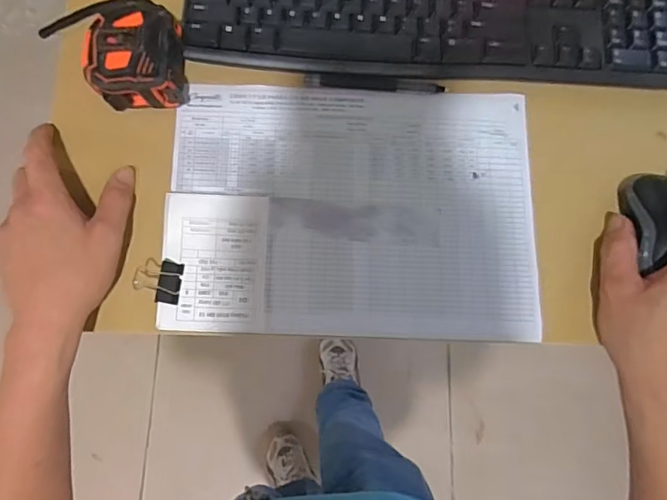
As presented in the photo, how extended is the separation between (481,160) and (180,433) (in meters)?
1.194

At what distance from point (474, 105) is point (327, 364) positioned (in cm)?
99.2

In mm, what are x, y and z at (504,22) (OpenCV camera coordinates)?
(139, -188, 455)

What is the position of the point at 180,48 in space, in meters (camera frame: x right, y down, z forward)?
(-0.127, -0.166, 0.424)

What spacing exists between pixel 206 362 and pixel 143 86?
1.123 m

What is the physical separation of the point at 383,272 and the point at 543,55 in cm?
22.4

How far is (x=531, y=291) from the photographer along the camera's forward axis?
42.4 centimetres

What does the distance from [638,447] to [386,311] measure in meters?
0.199

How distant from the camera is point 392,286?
418 mm

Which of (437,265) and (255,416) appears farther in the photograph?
(255,416)

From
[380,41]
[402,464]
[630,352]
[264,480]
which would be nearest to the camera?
[630,352]

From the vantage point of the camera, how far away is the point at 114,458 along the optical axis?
129.7cm

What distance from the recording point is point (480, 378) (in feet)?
4.709

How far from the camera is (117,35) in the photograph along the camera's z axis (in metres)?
0.389

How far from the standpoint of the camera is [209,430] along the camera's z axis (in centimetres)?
136.8

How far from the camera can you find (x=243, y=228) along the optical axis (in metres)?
0.412

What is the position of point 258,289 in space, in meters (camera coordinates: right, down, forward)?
(-0.060, 0.031, 0.403)

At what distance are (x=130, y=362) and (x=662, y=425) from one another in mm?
1248

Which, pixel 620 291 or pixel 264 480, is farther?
pixel 264 480

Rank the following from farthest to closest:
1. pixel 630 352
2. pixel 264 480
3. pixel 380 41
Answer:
pixel 264 480
pixel 380 41
pixel 630 352

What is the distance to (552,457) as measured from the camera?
4.490ft

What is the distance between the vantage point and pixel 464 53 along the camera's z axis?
1.467 feet

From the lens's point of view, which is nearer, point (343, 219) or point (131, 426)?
point (343, 219)
